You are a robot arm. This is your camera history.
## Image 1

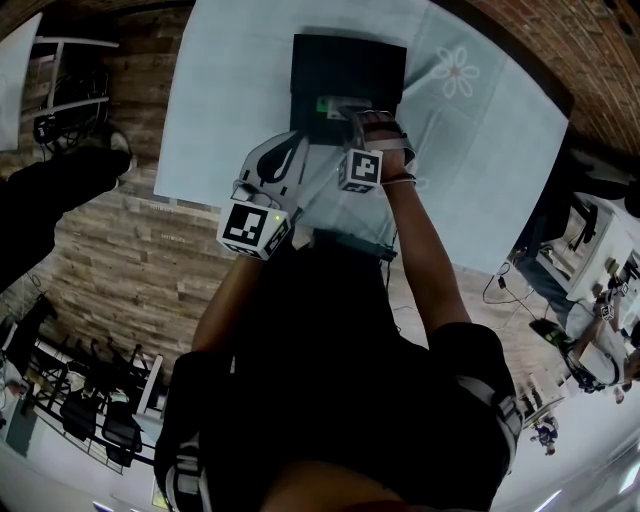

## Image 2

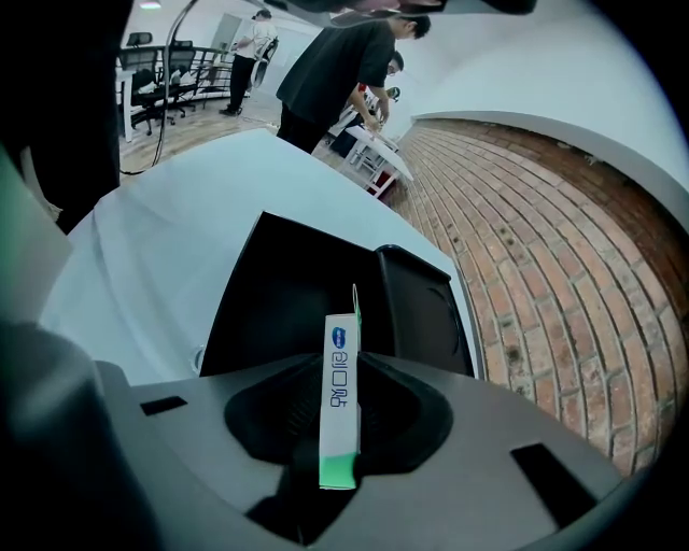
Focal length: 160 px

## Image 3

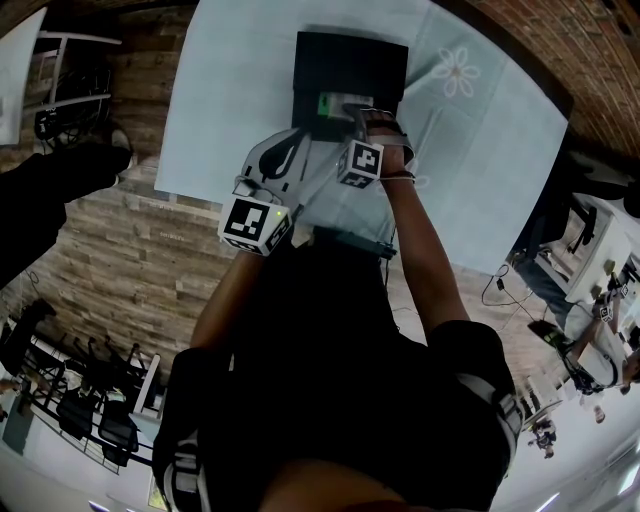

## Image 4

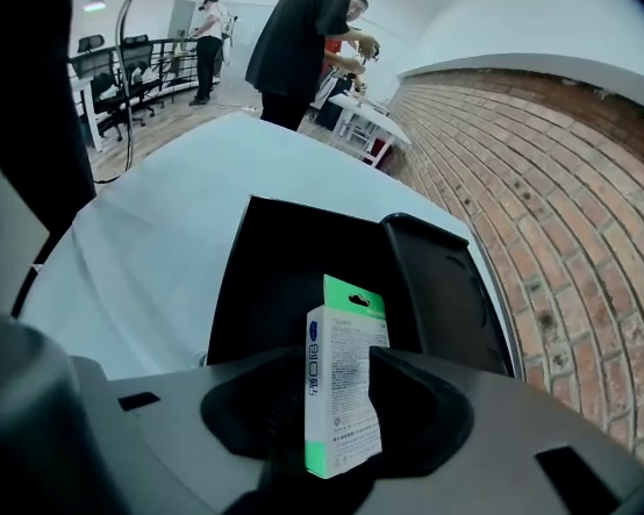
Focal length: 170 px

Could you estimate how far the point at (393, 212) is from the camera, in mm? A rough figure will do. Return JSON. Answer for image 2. {"answer_mm": 438}
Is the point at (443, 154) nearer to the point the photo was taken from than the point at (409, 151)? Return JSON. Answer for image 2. {"answer": true}
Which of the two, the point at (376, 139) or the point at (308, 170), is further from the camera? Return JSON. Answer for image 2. {"answer": "point at (376, 139)"}
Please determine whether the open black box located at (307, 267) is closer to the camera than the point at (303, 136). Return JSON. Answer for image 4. {"answer": true}
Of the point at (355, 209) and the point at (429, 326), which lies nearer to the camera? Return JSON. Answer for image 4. {"answer": "point at (429, 326)"}
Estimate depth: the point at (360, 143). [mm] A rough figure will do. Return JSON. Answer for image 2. {"answer_mm": 977}
